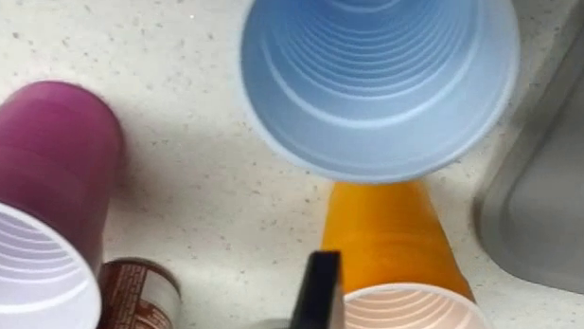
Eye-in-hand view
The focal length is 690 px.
Measured from the camera, the surface at 271,105 is 24.6 cm away.
Of the surface at 256,285 and the surface at 316,168, nearest the camera position is the surface at 316,168.
The distance from the camera to the surface at 388,241 is 30.6 cm.
In this image, the depth of the surface at 112,169 is roughly 35.1 cm.
Seen from the camera, the surface at 542,25 lies at a depth of 33.5 cm.
The scene depth at the surface at 28,291 is 33.2 cm.
